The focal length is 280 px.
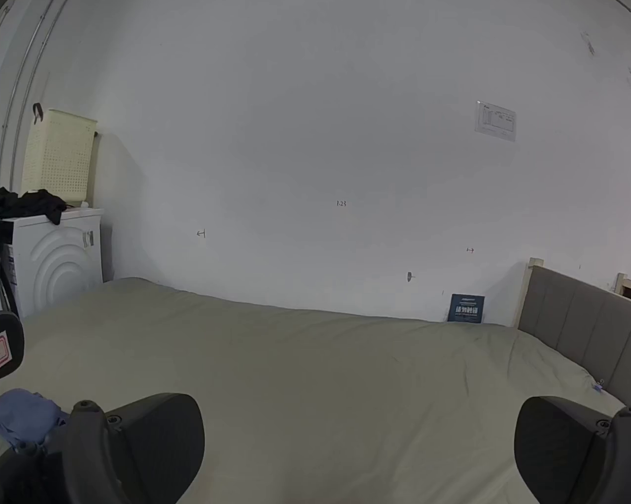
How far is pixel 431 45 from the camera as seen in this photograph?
3.299 feet

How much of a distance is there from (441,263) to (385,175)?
46.0 centimetres

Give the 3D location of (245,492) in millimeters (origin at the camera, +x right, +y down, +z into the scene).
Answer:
(-129, 373, 327)

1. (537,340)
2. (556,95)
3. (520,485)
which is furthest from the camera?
(556,95)

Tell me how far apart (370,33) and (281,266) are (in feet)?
3.81

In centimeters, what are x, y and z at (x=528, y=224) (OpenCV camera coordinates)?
(100.4, -14.3, 106.9)

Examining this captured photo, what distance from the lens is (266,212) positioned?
121.3 cm

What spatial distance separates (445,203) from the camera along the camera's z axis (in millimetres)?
1114

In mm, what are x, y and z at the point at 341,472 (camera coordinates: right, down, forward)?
(28, 380, 385)

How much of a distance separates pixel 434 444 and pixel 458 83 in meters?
1.38

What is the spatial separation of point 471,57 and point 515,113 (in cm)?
35.0

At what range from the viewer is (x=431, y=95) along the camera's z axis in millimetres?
1052

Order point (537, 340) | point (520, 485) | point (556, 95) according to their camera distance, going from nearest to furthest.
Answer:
1. point (520, 485)
2. point (537, 340)
3. point (556, 95)

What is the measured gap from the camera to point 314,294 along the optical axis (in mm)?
1234

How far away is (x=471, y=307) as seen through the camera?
115.4cm

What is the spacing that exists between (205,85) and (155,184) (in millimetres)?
538

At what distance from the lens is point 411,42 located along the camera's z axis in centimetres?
101.8

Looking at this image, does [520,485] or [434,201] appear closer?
[520,485]

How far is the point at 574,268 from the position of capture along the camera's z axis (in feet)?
3.46

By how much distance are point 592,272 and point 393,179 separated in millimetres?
1289

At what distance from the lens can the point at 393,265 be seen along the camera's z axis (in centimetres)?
117.8

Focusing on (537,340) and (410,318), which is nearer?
(537,340)

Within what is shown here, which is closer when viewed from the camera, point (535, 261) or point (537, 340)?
point (537, 340)
